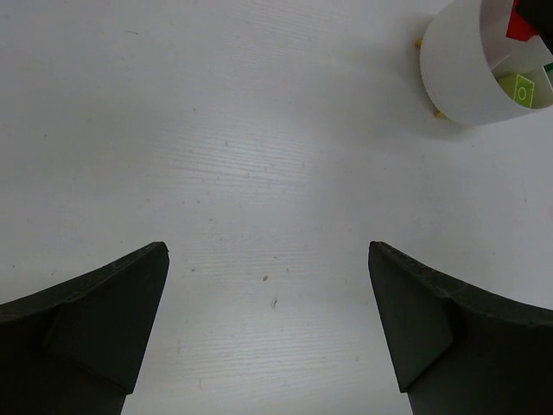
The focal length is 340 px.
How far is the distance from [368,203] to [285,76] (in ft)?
0.54

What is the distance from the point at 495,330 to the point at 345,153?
0.32 meters

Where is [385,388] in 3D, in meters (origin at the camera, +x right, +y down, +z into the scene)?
(0.123, 0.203, 0.386)

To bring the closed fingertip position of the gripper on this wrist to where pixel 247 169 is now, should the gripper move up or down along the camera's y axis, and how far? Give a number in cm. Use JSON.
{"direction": "up", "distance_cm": 5.8}

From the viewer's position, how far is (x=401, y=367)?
11.2cm

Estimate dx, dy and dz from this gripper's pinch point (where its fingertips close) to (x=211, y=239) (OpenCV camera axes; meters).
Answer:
(-0.057, 0.009, 0.167)

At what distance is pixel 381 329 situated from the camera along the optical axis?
385mm

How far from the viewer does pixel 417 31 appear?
0.41 metres

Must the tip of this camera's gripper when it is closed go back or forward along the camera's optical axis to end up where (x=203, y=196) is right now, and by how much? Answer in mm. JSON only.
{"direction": "forward", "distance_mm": 165}

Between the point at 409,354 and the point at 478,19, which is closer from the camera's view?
the point at 409,354

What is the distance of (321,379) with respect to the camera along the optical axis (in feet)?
1.17

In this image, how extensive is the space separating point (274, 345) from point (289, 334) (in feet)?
0.06

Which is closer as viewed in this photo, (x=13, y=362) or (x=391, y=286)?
(x=13, y=362)

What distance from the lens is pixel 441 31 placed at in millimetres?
356

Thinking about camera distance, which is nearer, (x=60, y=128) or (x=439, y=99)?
(x=60, y=128)

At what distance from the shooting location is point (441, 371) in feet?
0.28

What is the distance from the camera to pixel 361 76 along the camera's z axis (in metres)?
0.38

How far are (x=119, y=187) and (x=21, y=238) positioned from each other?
0.08 m

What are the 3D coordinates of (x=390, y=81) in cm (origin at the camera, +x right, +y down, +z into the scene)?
(13.1, -15.3, 39.3)

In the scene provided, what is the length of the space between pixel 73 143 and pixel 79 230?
7.2 cm

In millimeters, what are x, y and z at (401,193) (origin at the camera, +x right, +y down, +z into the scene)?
(144, -23, 397)

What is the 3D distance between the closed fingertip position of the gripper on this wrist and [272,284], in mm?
197

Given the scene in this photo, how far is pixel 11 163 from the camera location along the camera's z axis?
10.29 inches

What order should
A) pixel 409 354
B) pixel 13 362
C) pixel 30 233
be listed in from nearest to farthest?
pixel 13 362, pixel 409 354, pixel 30 233

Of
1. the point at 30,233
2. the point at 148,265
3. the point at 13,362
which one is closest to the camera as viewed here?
the point at 13,362

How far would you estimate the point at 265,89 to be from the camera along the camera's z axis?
337mm

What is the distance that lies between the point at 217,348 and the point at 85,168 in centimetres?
19.8
